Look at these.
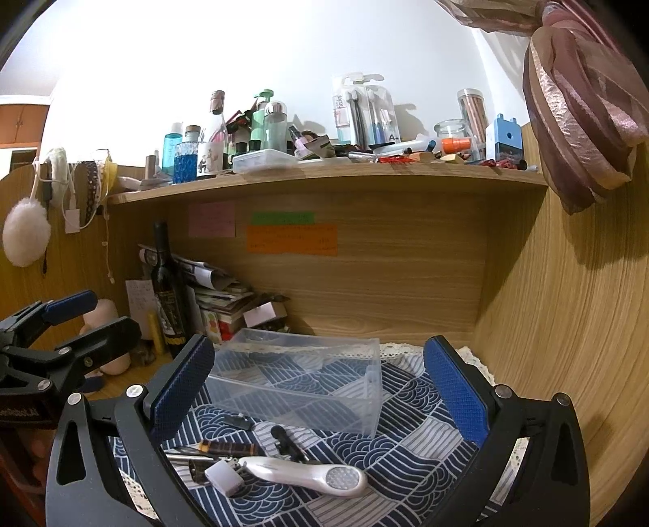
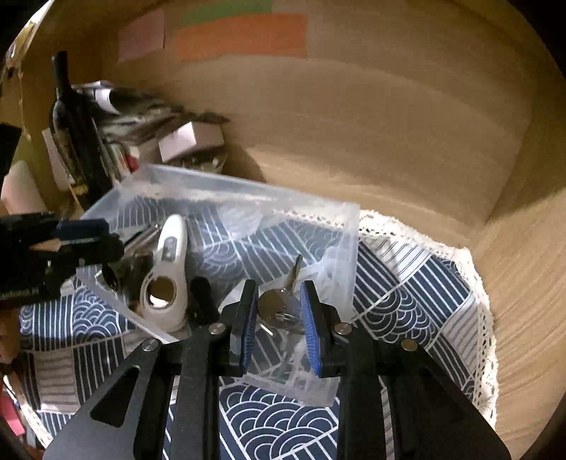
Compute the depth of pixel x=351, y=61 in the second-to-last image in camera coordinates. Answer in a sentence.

The depth is 421 millimetres.

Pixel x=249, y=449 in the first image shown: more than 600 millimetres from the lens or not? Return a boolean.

False

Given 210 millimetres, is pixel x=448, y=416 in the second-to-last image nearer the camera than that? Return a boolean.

False

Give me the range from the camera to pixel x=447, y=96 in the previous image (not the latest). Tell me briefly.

Estimated at 393 millimetres.

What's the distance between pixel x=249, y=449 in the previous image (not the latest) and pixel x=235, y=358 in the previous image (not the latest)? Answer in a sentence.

That's roughly 194 millimetres.

